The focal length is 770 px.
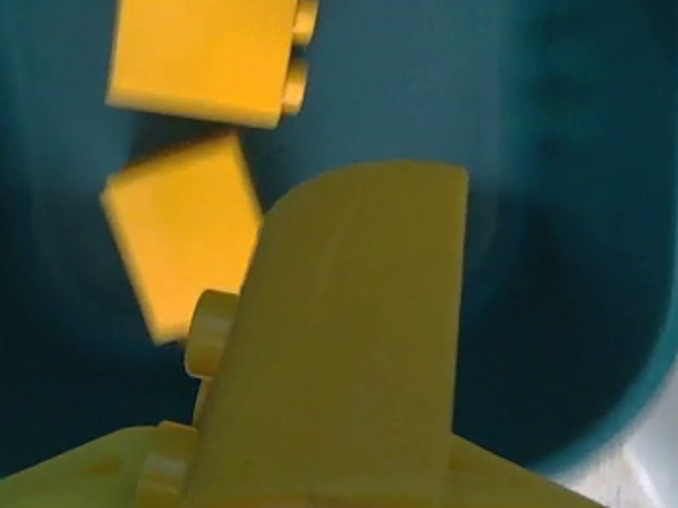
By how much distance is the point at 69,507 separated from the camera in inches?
2.74

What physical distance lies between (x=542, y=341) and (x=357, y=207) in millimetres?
127

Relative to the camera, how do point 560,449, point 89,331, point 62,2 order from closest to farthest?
point 560,449, point 62,2, point 89,331

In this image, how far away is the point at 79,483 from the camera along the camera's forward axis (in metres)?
0.075

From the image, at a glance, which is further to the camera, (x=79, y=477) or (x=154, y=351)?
(x=154, y=351)

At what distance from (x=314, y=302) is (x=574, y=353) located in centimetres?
12.4

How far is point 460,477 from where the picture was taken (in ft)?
0.246

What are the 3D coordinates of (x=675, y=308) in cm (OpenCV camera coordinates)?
(6.4, 1.0, 15.6)

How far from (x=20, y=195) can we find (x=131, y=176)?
0.147ft

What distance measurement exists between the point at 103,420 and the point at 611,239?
12.2 cm

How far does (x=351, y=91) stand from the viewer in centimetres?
20.1

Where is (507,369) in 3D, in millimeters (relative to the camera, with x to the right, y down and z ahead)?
(39, 26, 187)

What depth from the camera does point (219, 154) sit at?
6.72 inches

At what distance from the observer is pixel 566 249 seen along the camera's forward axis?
192 millimetres

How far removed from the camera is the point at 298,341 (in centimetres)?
6.3

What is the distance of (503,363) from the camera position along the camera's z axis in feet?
0.618

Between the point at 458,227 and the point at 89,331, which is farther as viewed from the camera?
the point at 89,331

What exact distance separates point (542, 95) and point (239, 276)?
8.8 cm

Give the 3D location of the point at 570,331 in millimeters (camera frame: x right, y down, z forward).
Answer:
(51, 17, 181)

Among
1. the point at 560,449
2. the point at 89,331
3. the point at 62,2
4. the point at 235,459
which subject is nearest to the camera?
the point at 235,459

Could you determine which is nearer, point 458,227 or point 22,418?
point 458,227

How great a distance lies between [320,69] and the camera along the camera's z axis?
199 millimetres
